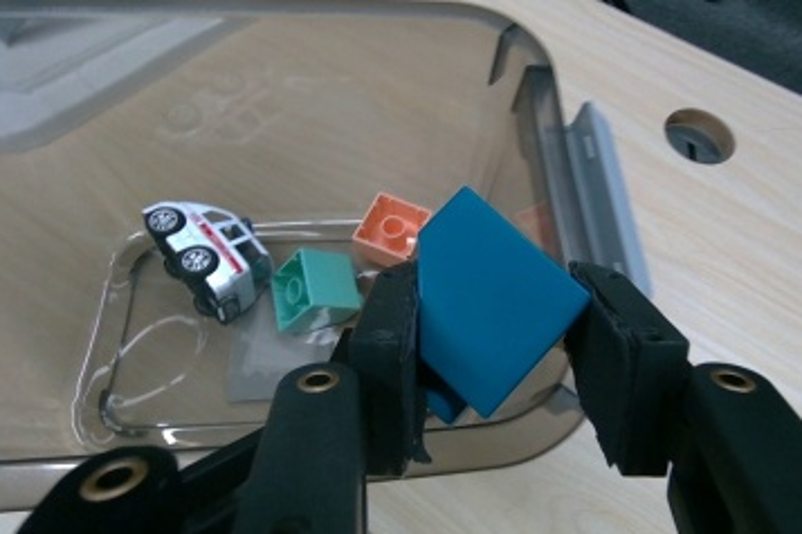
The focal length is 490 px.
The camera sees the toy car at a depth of 22.3 cm.
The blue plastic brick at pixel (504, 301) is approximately 3.0 cm in width.
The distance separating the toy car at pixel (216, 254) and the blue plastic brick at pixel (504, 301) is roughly 17.9 cm.
